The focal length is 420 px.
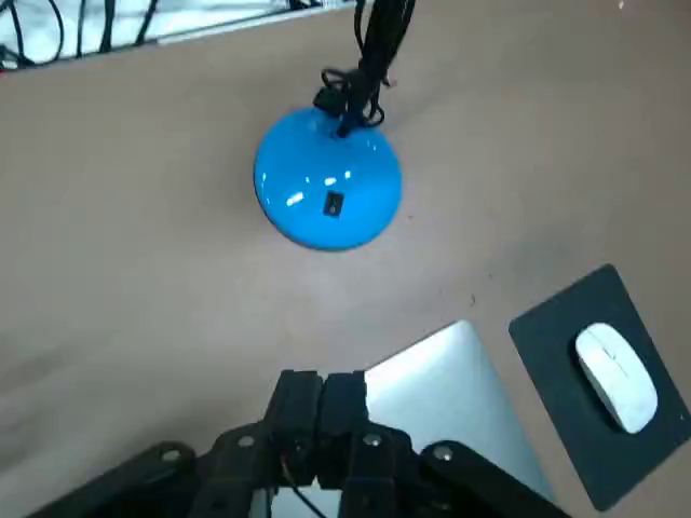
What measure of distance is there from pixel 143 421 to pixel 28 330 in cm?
10.8

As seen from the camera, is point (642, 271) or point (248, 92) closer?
point (248, 92)

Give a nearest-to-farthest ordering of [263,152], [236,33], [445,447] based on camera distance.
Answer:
[445,447] < [263,152] < [236,33]

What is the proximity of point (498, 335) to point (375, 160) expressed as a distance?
21.1 centimetres

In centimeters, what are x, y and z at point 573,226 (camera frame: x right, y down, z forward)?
(25.3, -4.2, 46.7)

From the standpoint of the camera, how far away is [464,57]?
469mm

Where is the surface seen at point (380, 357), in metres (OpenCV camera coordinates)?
(0.029, 0.085, 0.377)

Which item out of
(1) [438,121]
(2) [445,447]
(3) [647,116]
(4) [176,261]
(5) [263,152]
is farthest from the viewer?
(3) [647,116]

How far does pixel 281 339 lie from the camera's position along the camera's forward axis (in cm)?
35.6

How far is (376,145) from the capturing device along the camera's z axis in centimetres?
40.4

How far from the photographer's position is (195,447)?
0.322 m

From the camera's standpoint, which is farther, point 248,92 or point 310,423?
point 248,92

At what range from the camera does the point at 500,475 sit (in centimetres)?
9.0

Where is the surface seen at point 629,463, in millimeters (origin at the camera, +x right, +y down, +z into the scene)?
(291, 207, 429)

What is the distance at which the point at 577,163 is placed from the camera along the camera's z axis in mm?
486

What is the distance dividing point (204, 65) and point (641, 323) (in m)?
0.534

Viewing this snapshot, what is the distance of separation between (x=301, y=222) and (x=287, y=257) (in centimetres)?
3.3

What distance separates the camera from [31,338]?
30.7cm

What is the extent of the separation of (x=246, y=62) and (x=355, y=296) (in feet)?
0.803

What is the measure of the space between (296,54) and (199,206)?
7.21 inches

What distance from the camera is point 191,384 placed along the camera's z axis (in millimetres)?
330

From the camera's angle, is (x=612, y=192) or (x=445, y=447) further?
(x=612, y=192)

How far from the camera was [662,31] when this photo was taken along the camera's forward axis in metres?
0.574
